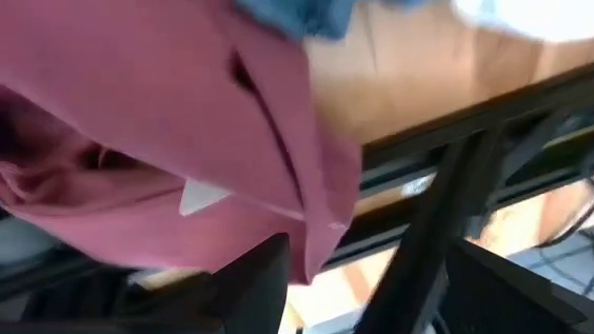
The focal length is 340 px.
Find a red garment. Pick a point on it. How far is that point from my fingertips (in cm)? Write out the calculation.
Where the fingertips would meet: at (371, 249), depth ≈ 10.9 cm
Red garment: at (158, 78), depth ≈ 11.6 cm
Ahead = object depth - fingertip depth = 11.6 - 10.9 = 0.7 cm
Right of the fingertips ≈ -7.2 cm
Down from the fingertips ≈ -5.7 cm
Straight-line distance = √(ahead² + right² + down²) = √(0.7² + (-7.2)² + (-5.7)²) = 9.2 cm
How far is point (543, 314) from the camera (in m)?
0.063
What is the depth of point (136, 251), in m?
0.160
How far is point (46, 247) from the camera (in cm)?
16.5
